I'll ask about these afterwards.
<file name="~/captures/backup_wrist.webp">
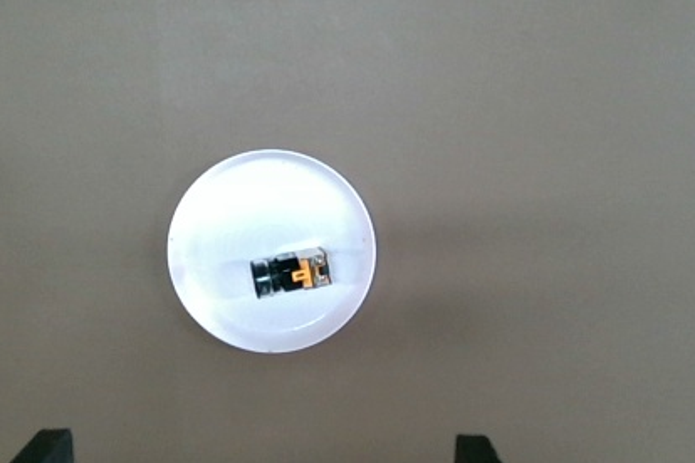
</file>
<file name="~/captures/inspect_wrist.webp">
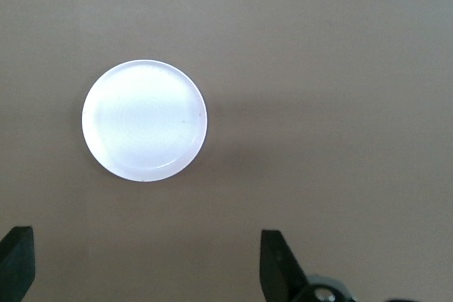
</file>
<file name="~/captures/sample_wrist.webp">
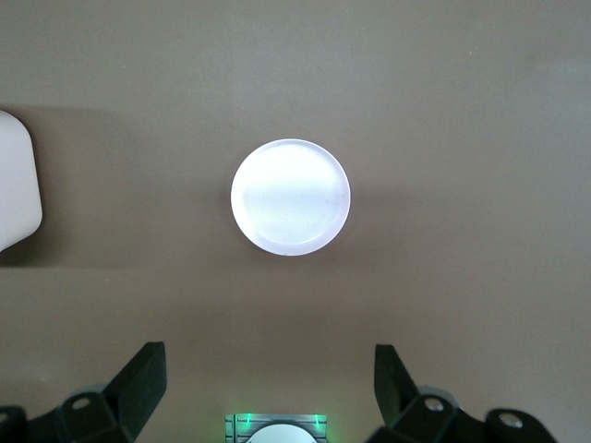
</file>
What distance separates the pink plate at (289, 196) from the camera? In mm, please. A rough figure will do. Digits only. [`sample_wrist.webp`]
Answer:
569
